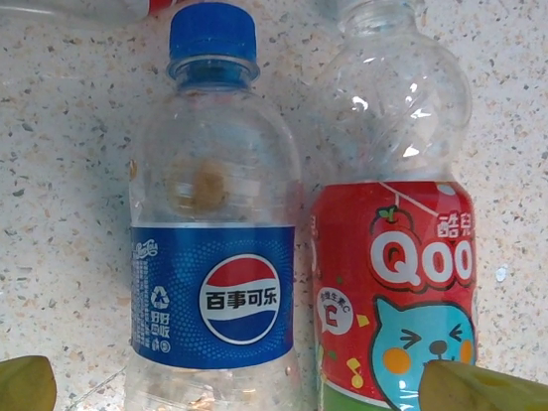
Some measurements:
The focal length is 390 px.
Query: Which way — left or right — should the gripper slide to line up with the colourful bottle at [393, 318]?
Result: right
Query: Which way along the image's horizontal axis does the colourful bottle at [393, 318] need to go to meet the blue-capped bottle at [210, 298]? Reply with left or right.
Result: left
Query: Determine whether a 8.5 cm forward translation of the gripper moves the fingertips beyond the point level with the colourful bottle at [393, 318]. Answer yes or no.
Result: yes
